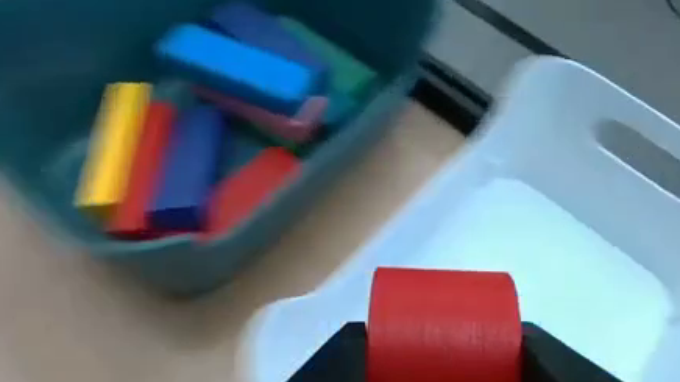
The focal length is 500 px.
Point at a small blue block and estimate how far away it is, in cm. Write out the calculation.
Position in the image: (177, 214)
Edges: (164, 162), (214, 175)
Size in the image = √((214 - 164)² + (175 - 162)²) = 52 px
Actual size ≈ 2.5 cm
Distance from the camera = focal length · actual size / size in the image = 500 · 2.5 / 52 = 24.0 cm
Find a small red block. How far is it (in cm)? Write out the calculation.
Position in the image: (245, 189)
Edges: (208, 219), (292, 156)
Size in the image = √((292 - 208)² + (219 - 156)²) = 105 px
Actual size ≈ 5.3 cm
Distance from the camera = focal length · actual size / size in the image = 500 · 5.3 / 105 = 25.2 cm
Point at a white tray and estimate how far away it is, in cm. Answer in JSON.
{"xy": [662, 276], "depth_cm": 26.1}
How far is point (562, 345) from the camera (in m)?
0.092
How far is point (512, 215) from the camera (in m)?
0.277
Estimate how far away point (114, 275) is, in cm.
24.1
